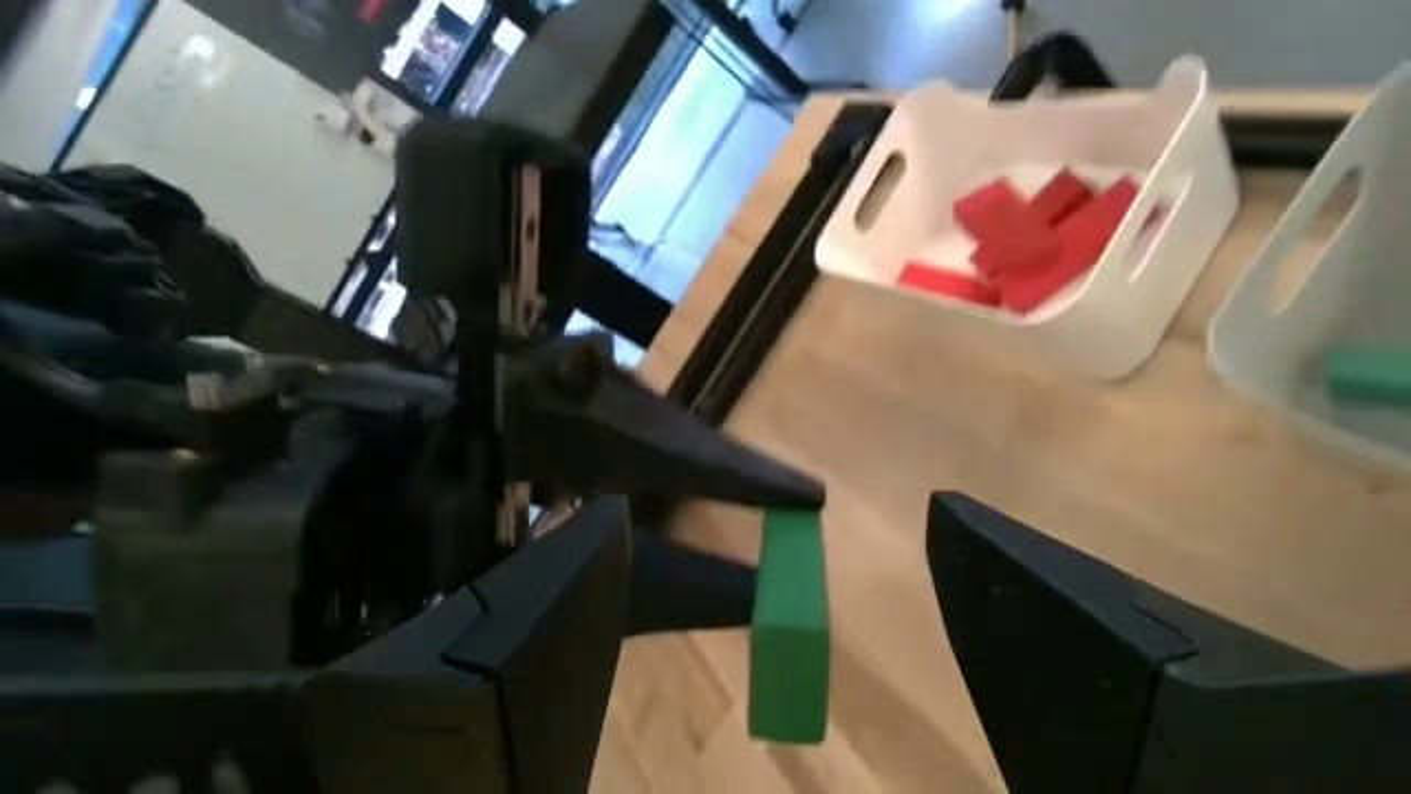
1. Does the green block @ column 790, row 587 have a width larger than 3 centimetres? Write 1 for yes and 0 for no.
0
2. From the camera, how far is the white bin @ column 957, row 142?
about 46.8 centimetres
